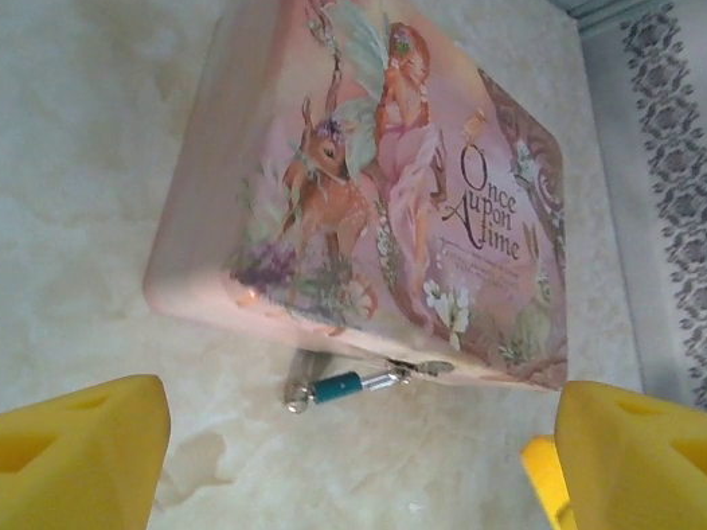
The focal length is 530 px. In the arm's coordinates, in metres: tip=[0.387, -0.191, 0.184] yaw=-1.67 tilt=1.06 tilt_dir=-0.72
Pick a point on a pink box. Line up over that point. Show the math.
Pink box: at (364, 207)
Where the gripper would land: (53, 396)
Error right in the picture ~ 0.084 m
Error up in the picture ~ 0.078 m
Picture right, in the arm's axes = (cos(yaw), sin(yaw)) = (cos(-1.67), sin(-1.67)) = (-0.099, -0.995)
Picture up, in the arm's axes = (-sin(yaw), cos(yaw)) = (0.995, -0.099)
Move = error right * picture right + error up * picture up = 0.084 * (-0.099, -0.995) + 0.078 * (0.995, -0.099) = (0.069, -0.091) m
Goal = tip + move = (0.387, -0.191) + (0.069, -0.091) = (0.456, -0.282) m
Distance to move = sqrt(0.069**2 + (-0.091)**2) = 0.114 m
Lined up already (within 0.02 m)? 0.114 >= 0.02, so no
